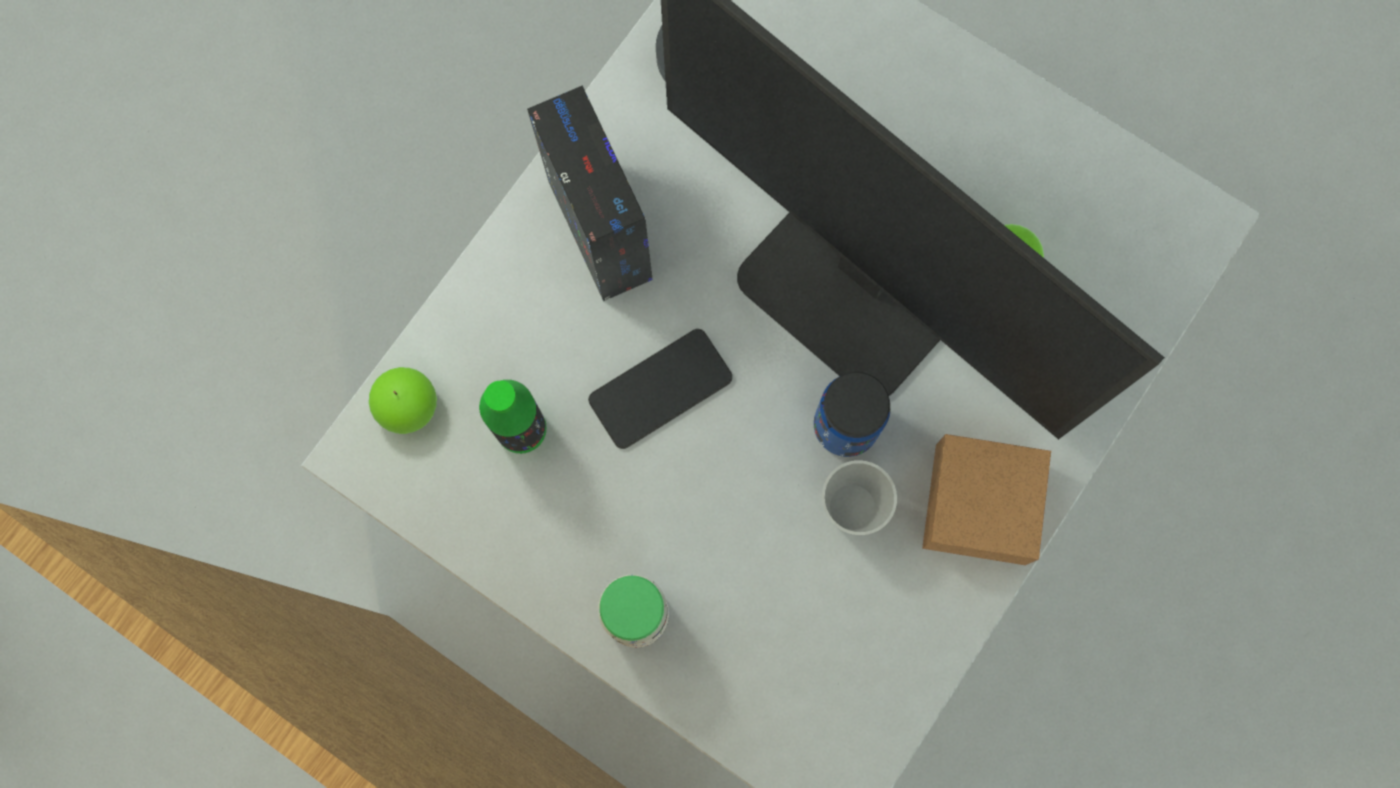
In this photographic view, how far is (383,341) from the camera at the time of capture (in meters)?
2.502

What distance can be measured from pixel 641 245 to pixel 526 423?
215mm

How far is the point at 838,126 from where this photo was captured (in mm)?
1249

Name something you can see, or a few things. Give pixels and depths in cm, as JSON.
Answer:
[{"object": "cup", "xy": [859, 497], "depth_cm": 155.0}, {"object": "phone", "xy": [660, 388], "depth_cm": 157.1}]

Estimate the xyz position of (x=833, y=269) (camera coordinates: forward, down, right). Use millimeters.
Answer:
(1597, -137, 147)

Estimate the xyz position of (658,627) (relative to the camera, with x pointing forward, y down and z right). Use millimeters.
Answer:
(1433, 231, -41)

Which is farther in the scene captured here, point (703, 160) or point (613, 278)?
point (703, 160)

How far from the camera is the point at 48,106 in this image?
2595 mm

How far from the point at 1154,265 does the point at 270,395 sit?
1.525 m

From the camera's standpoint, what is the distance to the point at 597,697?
2.374m

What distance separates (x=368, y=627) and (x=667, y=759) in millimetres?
600

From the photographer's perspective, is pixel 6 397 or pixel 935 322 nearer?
pixel 935 322

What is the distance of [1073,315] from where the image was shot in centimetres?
120.3

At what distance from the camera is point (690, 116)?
59.90 inches

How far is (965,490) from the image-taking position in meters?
1.489

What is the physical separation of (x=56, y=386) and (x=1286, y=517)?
2.104 metres

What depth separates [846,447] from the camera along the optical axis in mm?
1504

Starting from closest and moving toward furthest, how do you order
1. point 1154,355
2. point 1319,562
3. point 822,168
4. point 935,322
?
point 1154,355, point 822,168, point 935,322, point 1319,562
